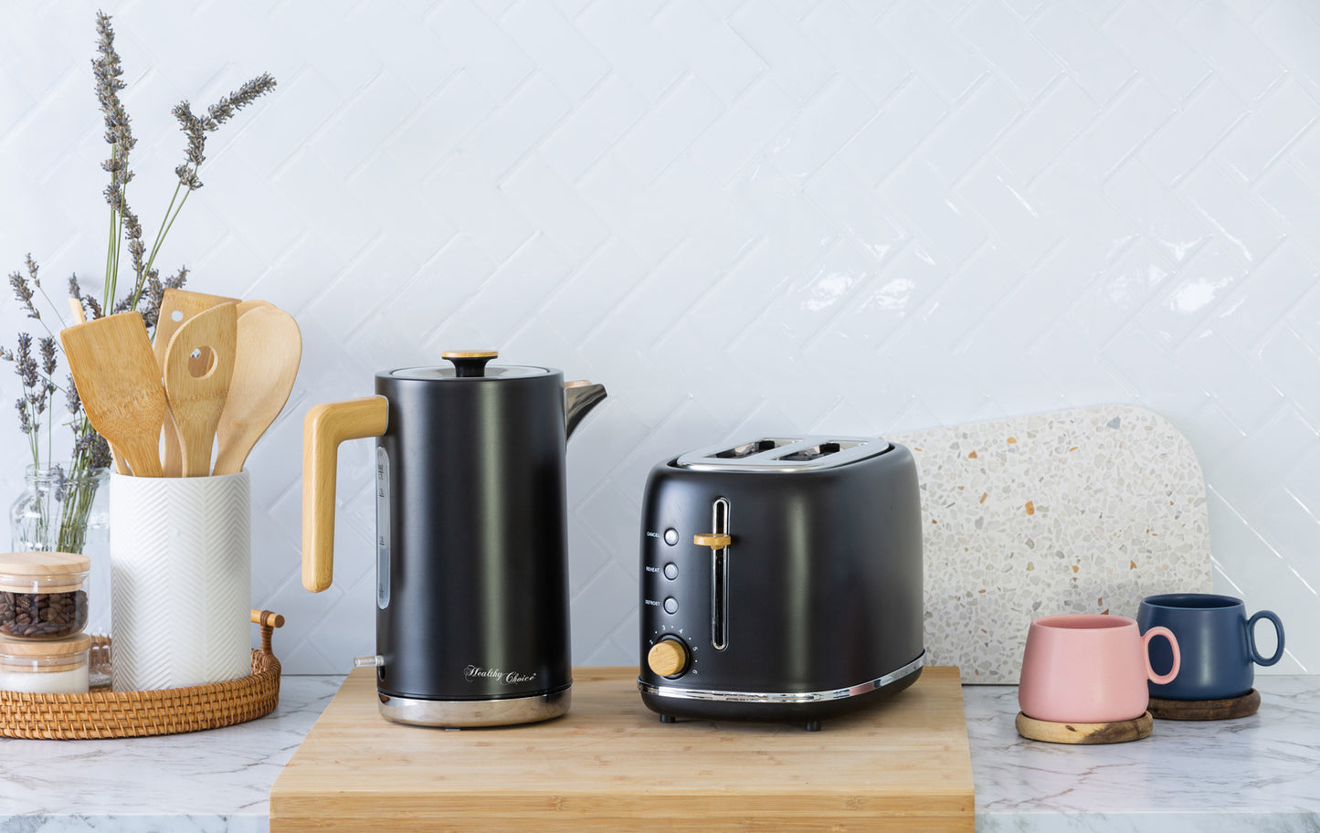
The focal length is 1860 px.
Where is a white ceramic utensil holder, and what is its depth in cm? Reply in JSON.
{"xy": [181, 580], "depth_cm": 127.7}
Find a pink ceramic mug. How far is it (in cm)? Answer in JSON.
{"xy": [1089, 669], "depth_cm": 123.4}
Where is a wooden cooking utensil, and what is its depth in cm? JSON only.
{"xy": [163, 332], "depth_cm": 133.0}
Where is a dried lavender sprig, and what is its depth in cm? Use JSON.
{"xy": [116, 159], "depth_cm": 135.8}
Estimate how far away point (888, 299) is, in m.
1.428
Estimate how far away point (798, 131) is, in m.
1.422
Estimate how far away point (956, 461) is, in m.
1.420
